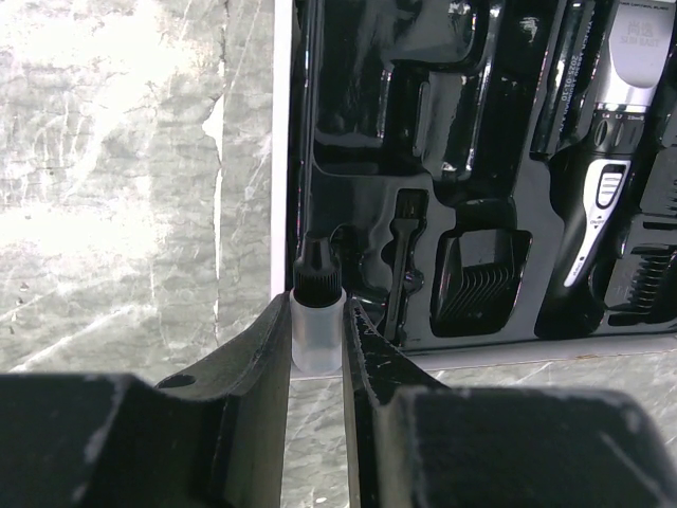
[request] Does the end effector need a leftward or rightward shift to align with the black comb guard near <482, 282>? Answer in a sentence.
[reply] To reach the black comb guard near <482, 282>, the hand has to go right.
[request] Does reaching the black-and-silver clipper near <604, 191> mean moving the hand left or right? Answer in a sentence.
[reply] Horizontally, the black-and-silver clipper near <604, 191> is offset from the gripper to the right.
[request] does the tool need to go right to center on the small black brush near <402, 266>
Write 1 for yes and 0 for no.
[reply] 1
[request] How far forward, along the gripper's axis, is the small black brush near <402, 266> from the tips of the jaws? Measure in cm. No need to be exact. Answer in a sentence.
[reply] The fingertips would come level with the small black brush near <402, 266> after a forward move of 4 cm.
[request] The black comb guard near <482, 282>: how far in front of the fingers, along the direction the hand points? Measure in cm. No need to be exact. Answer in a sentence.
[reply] The approach depth from the fingertips to the black comb guard near <482, 282> is about 5 cm.
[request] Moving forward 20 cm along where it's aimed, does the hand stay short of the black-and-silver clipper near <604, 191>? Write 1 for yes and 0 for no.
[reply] 0
